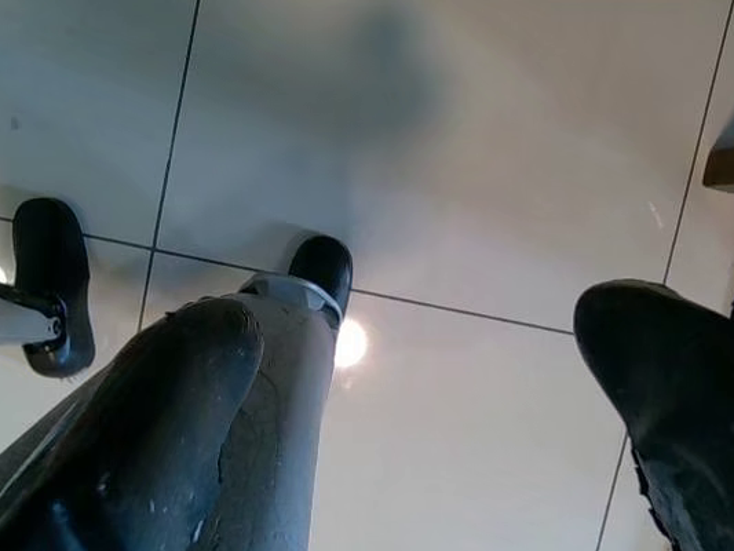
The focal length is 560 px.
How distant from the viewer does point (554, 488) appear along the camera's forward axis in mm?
677

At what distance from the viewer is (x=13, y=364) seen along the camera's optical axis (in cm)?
63.4

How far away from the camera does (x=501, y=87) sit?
0.594 metres

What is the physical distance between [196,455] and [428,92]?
0.567 m

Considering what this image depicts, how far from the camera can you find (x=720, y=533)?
0.067 m

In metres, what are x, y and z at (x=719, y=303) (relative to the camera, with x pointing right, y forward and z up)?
(0.413, 0.642, -0.033)

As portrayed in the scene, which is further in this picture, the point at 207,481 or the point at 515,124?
the point at 515,124

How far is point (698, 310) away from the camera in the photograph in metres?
0.080

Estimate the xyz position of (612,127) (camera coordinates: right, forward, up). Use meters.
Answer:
(0.274, 0.610, 0.166)

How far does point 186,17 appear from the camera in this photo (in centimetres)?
57.2

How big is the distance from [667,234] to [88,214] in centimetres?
64.3

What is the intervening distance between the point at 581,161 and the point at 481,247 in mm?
148

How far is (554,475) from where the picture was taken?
26.56 inches

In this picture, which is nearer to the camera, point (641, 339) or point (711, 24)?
point (641, 339)

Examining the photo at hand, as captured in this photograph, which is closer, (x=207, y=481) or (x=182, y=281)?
(x=207, y=481)

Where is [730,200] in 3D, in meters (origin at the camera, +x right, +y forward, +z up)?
(0.421, 0.630, 0.087)

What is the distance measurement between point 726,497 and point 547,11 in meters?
0.626

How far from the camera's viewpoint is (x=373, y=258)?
0.614 meters

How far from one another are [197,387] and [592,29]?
0.649m

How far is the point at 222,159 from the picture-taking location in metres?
0.593

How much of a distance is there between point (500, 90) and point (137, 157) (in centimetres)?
39.7
